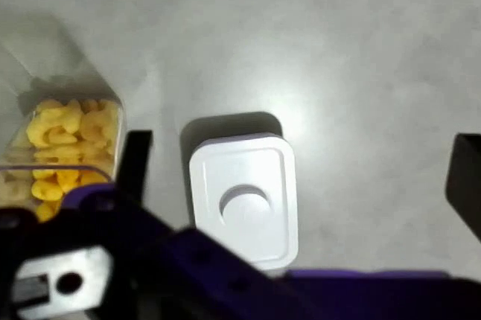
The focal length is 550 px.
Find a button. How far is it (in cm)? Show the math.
Location: (246, 206)
Endpoints: (220, 213), (268, 201)
Size in pixels = sqrt((268 - 220)**2 + (213 - 201)**2) = 49 px
Physical size ~ 5.1 cm
Distance = focal length * physical size / size in pixels = 550 * 5.1 / 49 = 57.2 cm
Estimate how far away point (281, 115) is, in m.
0.561
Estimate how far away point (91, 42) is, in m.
0.519
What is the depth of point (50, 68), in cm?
52.7
